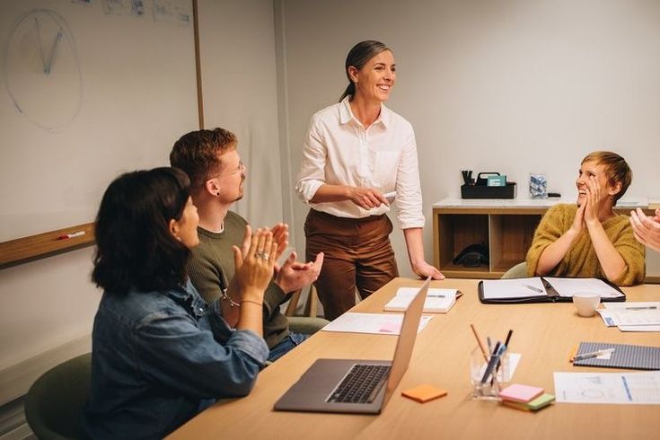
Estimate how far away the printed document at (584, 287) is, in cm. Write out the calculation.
Edge pixels: (549, 286), (620, 290)
Actual span: about 26.1 cm
Span in the image = sqrt((620 - 549)^2 + (290 - 286)^2) = 71 px
Focal length: about 730 px
Distance = focal length * actual span / span in the image = 730 * 26.1 / 71 = 268.4 cm
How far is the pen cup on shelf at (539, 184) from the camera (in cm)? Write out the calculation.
Edge pixels: (538, 174), (538, 198)
Actual span: about 15.0 cm
Span in the image = 198 - 174 = 24 px
Distance = focal length * actual span / span in the image = 730 * 15.0 / 24 = 456.2 cm
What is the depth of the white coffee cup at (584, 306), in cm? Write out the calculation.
Edge pixels: (573, 301), (600, 301)
Actual span: about 8.9 cm
Span in the image = 600 - 573 = 27 px
Distance = focal length * actual span / span in the image = 730 * 8.9 / 27 = 240.6 cm
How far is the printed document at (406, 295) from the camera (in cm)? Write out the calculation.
Edge pixels: (390, 299), (456, 301)
Actual span: about 23.7 cm
Span in the image = sqrt((456 - 390)^2 + (301 - 299)^2) = 66 px
Distance = focal length * actual span / span in the image = 730 * 23.7 / 66 = 262.1 cm
